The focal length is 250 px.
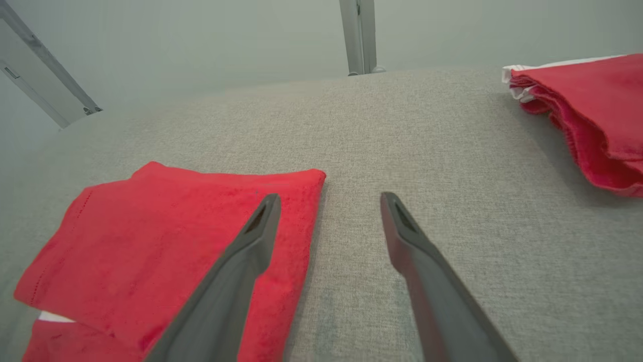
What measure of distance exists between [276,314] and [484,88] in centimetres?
31.5

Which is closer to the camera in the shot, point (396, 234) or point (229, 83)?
point (396, 234)

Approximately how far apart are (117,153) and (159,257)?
0.868 feet

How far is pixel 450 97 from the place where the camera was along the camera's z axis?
280mm

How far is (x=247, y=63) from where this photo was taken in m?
0.69

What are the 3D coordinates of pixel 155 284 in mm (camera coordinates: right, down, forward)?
(-110, 69, 161)

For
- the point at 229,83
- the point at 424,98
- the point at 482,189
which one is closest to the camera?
the point at 482,189

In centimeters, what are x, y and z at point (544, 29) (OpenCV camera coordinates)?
(47.2, -31.9, 50.2)

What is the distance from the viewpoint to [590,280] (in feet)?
0.46

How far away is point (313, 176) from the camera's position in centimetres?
20.2

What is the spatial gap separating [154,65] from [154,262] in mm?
818

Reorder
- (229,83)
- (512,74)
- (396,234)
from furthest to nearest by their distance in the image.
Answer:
(229,83), (512,74), (396,234)

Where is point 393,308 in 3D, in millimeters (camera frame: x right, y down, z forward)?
(45, 80, 152)

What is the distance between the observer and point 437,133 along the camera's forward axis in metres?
0.24

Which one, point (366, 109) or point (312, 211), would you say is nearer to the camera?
point (312, 211)

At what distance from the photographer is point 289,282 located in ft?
0.50

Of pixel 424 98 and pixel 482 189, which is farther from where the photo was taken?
pixel 424 98

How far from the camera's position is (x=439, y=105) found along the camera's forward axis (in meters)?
0.27

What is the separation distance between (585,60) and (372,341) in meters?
0.32

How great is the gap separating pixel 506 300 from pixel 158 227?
23.2 centimetres

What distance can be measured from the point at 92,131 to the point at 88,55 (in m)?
0.58

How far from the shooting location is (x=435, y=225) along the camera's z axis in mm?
180

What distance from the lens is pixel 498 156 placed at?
210 mm
